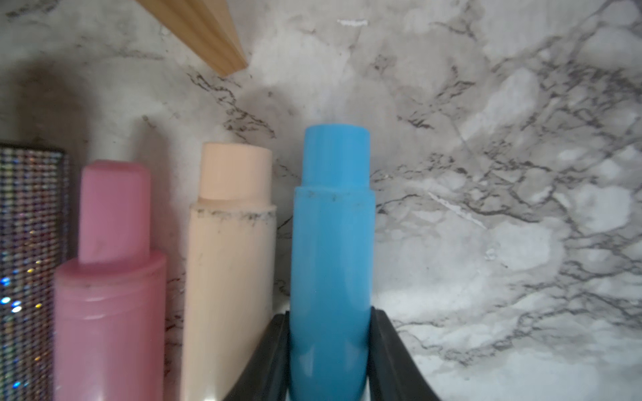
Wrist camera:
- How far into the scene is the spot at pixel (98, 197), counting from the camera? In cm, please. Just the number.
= 7.9
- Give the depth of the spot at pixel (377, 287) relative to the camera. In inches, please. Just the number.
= 4.4
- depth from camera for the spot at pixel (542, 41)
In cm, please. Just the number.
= 9.8
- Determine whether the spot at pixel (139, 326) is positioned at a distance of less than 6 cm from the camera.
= nope
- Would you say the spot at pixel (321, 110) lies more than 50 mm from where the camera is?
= yep
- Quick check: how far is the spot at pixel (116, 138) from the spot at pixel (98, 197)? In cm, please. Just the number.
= 3.3
